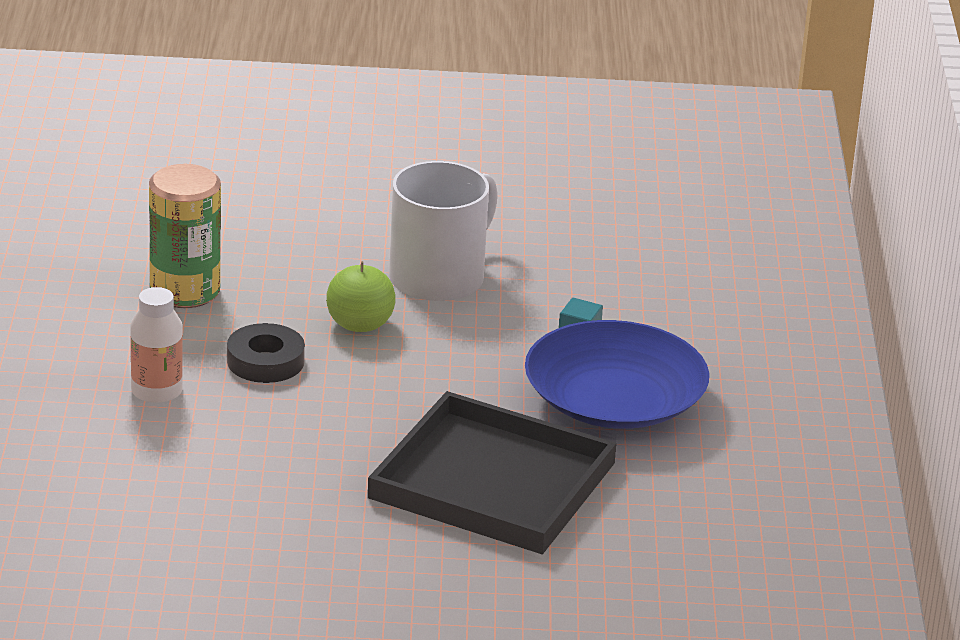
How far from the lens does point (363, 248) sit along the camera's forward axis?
299.3 cm

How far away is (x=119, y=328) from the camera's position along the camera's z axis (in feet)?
9.35

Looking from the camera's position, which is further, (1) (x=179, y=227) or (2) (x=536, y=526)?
(1) (x=179, y=227)

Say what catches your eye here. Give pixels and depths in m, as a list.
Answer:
- tray (492, 472): 2.681 m

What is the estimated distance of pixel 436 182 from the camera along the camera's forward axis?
9.681 ft

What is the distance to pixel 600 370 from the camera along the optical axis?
9.266 ft

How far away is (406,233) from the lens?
289.3 centimetres

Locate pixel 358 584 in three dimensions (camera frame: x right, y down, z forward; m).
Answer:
(-0.100, 0.217, 2.542)

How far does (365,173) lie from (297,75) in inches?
8.59

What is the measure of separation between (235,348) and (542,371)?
27.8 cm

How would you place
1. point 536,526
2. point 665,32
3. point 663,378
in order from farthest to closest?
point 665,32, point 663,378, point 536,526

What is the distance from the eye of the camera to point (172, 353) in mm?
2731

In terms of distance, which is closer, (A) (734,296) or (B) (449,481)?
(B) (449,481)

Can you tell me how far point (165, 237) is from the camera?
284.5 cm

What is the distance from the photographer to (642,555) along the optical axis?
259.5 cm

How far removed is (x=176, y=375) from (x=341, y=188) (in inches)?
16.07

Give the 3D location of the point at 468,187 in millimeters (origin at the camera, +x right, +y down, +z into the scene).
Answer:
(-11, -126, 2943)

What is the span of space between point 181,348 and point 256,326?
0.355 feet
